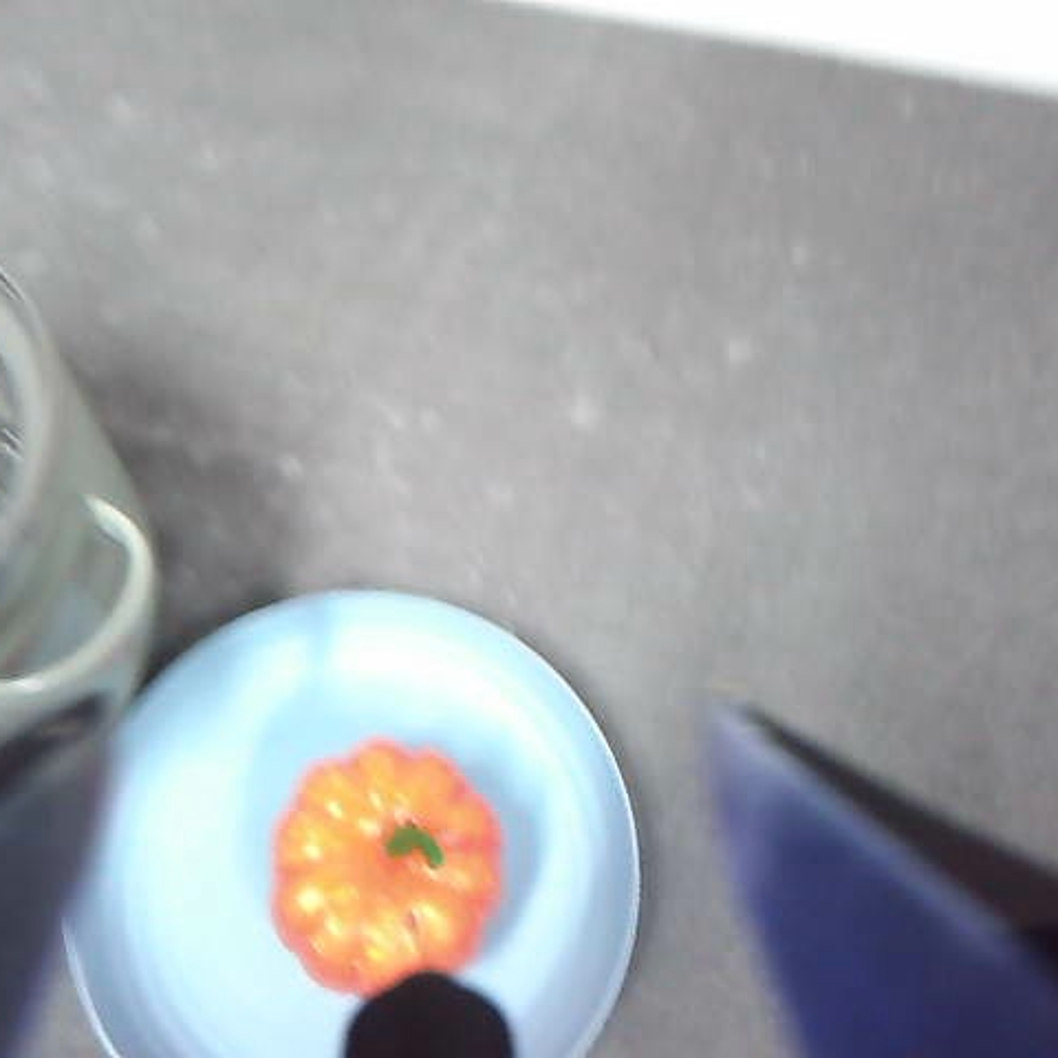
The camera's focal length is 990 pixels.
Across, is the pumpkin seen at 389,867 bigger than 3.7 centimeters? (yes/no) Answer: yes
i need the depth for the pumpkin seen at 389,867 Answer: about 31.3 centimeters
